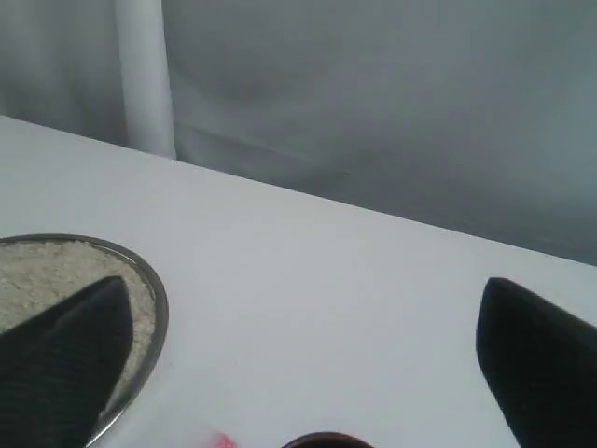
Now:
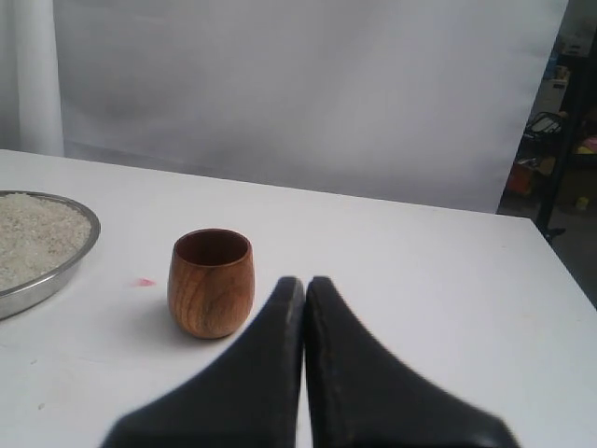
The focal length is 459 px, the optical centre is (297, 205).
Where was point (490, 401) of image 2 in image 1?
out of view
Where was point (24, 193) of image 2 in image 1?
[86, 242]
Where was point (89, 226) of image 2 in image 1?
[152, 326]
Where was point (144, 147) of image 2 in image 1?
[264, 137]
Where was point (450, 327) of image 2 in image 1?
out of view
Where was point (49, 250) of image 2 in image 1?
hidden
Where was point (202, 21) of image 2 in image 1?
out of view
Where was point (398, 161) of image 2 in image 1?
out of view
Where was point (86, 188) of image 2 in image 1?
[180, 214]
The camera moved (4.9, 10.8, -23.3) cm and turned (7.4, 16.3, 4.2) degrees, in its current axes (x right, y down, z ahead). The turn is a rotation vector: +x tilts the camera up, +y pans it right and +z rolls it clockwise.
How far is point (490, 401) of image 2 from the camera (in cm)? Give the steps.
Match in image 1: out of view, so can't triangulate
Depth by eye ≈ 37.0 cm
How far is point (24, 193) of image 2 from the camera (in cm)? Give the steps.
Match in image 1: (86, 242)
Lens distortion: small
With the camera's turn undone = (86, 242) rotated by (-7.4, -16.3, -4.2) degrees = (-103, 342)
Parallax in y = 342 − 193 = 149 px
Pixels from centre = 342 − 205 = 137 px
Depth = (focal length × move down − pixels from centre × move ahead) ÷ parallax = (459 × 10.8 − 137 × (-23.3)) ÷ 149 = (4957.2 − (-3192.1)) ÷ 149 = 8149.3 ÷ 149 = 54.7 cm
